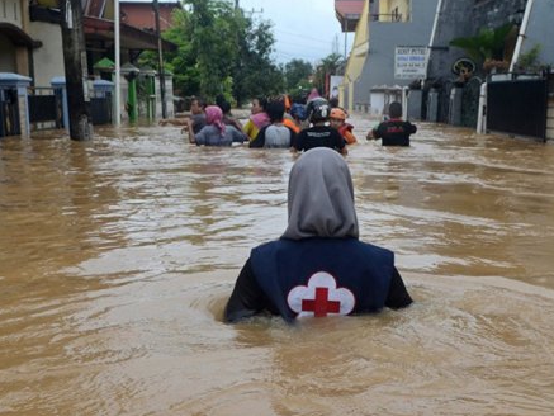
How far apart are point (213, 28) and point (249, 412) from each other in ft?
125

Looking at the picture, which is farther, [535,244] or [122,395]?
[535,244]

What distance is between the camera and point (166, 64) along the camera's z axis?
4701 centimetres

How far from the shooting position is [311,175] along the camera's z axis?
368cm

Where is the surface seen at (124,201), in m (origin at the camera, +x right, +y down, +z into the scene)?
(-1.72, -0.08, 8.94)

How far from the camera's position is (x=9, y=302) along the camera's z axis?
15.4 ft

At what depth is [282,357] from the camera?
3.63m

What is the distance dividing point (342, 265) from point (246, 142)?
44.6ft

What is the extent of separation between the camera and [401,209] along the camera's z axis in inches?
322

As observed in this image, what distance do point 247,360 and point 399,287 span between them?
968mm

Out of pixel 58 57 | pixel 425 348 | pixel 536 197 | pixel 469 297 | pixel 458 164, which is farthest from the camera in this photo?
pixel 58 57

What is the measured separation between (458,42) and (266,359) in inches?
1050

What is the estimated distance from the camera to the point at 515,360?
3.56m

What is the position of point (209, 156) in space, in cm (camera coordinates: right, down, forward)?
(-125, -95, 1460)

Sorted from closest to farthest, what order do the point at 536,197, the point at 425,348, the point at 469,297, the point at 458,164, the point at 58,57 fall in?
the point at 425,348, the point at 469,297, the point at 536,197, the point at 458,164, the point at 58,57

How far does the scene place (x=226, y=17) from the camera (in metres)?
41.2

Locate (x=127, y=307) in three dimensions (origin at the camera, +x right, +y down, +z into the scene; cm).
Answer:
(-87, 58, 457)

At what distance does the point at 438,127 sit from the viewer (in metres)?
28.7

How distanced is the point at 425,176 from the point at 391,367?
26.6ft

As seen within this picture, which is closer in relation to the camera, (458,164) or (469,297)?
(469,297)

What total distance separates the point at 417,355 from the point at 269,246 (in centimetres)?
90

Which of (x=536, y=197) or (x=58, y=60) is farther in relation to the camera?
(x=58, y=60)

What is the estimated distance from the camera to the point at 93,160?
1409 centimetres
